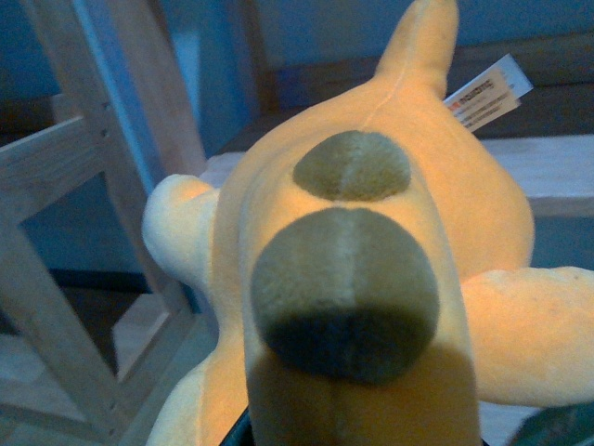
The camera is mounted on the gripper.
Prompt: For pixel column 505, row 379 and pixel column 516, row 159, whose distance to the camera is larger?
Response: Pixel column 516, row 159

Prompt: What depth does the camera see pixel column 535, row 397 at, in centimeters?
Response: Approx. 9.6 cm

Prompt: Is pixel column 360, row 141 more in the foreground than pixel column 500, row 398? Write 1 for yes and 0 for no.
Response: 1

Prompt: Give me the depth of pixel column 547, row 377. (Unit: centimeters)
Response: Approx. 9.3 cm

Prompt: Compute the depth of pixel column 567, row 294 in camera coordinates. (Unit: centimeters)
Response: Approx. 9.9 cm

